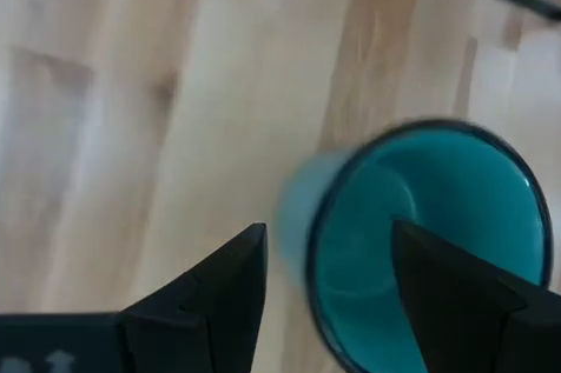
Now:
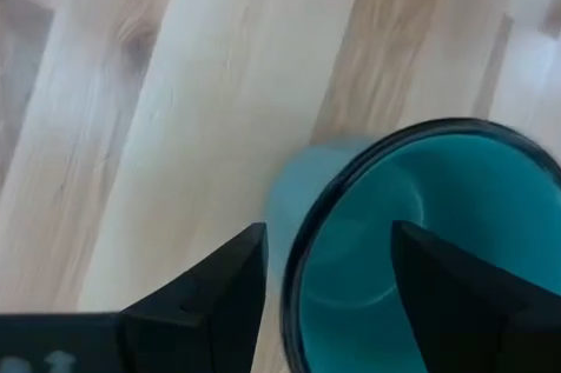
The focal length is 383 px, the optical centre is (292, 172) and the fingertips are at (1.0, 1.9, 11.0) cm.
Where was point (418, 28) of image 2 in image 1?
[397, 55]
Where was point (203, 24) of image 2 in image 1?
[216, 67]
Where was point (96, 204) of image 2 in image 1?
[137, 226]
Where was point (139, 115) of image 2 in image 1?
[168, 148]
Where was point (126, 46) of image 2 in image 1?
[155, 92]
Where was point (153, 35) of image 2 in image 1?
[176, 81]
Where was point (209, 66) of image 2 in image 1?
[224, 102]
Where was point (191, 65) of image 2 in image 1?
[209, 102]
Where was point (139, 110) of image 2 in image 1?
[168, 143]
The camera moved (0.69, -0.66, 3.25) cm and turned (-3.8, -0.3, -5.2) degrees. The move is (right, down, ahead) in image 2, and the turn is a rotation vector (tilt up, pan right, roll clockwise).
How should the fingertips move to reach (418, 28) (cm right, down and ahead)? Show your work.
Same point in image 1: (397, 55)
Lens distortion: small
Without the rotation = (397, 55) rotated by (3.8, 0.3, 5.2) degrees = (413, 37)
Shift in y = 37 - 28 = 9 px, too small to triangulate
Depth by eye ≈ 21.2 cm
Right of the camera = (x - centre x) × depth / focal length = (418 - 292) × 21.2 / 383 = 7.0 cm
Down from the camera = (y - centre y) × depth / focal length = (28 - 172) × 21.2 / 383 = -8.0 cm
From the fingertips = (right, down, depth) - fingertips = (7.0, -8.0, 21.2) - (1.0, 1.9, 11.0) = (6.0, -9.9, 10.2) cm
Between the fingers? no
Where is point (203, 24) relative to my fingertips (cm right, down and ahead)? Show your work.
Same point in image 1: (216, 67)
Lens distortion: small
Without the rotation = (216, 67) rotated by (3.8, 0.3, 5.2) degrees = (228, 33)
Shift in x = 228 - 203 = 25 px
Pixels from centre = 228 - 292 = -64 px
Depth = (focal length × move right - pixels from centre × move ahead) / shift = (383 × 0.69 - (-64) × 3.25) / 25 = (264.27 - (-208)) / 25 = 472.27 / 25 = 18.9 cm
Right of the camera = (x - centre x) × depth / focal length = (203 - 292) × 18.9 / 383 = -4.4 cm
Down from the camera = (y - centre y) × depth / focal length = (24 - 172) × 18.9 / 383 = -7.3 cm
From the fingertips = (right, down, depth) - fingertips = (-4.4, -7.3, 18.9) - (1.0, 1.9, 11.0) = (-5.4, -9.2, 7.9) cm
Between the fingers? no
